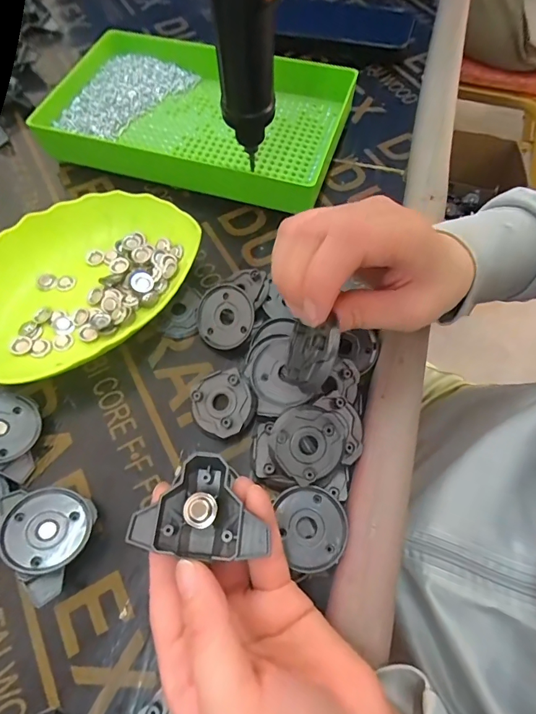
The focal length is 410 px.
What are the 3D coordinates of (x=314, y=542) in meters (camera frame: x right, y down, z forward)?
(0.024, 0.098, 0.217)

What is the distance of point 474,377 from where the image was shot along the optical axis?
3.542 feet

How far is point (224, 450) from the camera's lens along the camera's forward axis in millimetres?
250

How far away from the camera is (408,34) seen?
439 mm

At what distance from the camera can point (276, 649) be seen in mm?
178

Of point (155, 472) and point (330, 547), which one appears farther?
point (155, 472)

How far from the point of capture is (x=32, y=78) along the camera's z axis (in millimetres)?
441

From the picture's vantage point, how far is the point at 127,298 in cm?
29.0

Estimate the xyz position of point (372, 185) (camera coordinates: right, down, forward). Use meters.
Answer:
(0.087, -0.143, 0.344)

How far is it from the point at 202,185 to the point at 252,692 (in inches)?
12.38

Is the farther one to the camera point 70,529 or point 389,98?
point 389,98

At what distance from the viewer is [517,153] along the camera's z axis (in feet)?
3.580

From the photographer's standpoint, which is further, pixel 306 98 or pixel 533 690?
pixel 306 98

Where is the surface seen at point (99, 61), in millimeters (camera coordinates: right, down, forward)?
(-160, -281, 393)

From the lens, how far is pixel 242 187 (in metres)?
0.314

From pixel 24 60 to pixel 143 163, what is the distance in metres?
0.234

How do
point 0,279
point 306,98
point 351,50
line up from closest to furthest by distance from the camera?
point 0,279
point 306,98
point 351,50

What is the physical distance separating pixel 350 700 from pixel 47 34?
64.5 cm

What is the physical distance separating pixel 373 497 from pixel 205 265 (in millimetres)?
200

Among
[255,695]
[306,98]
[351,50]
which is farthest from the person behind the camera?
[351,50]

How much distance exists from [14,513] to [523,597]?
291 millimetres

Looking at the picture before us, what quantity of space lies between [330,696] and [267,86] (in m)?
0.304

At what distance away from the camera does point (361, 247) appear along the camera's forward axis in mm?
162
